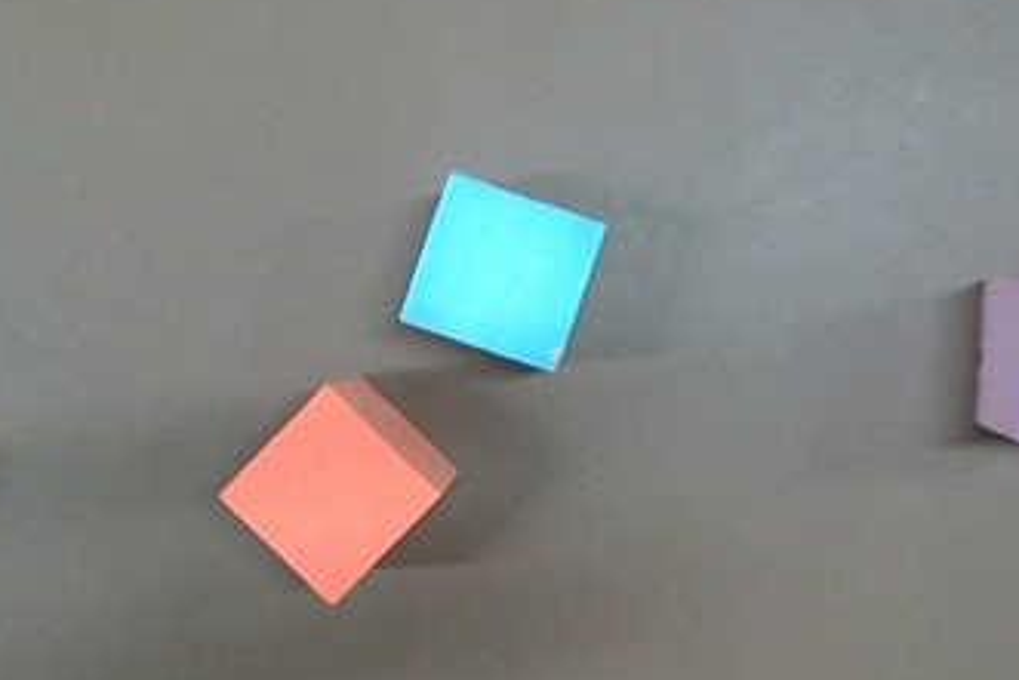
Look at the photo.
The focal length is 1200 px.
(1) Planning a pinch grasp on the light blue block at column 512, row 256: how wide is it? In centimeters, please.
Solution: approximately 6 centimeters
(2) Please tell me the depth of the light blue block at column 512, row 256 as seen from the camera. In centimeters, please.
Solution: approximately 44 centimeters
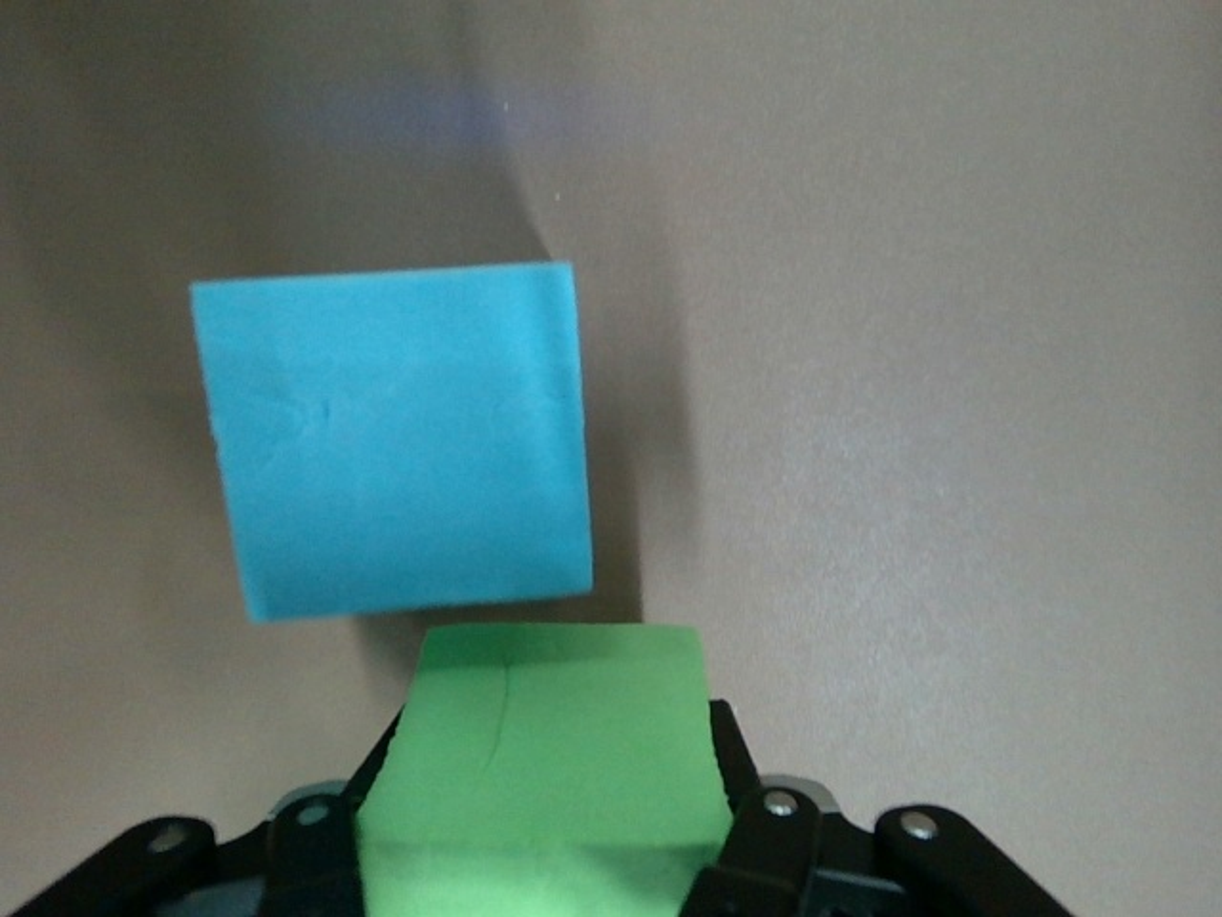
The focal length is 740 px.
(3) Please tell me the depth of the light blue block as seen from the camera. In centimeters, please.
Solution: approximately 12 centimeters
